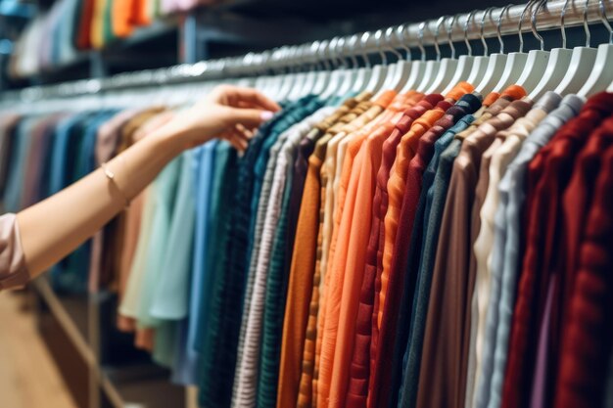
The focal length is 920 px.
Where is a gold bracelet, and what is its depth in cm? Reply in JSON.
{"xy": [114, 182], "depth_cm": 115.6}
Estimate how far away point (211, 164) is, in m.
1.28
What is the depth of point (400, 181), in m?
0.91
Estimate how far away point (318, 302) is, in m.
1.01
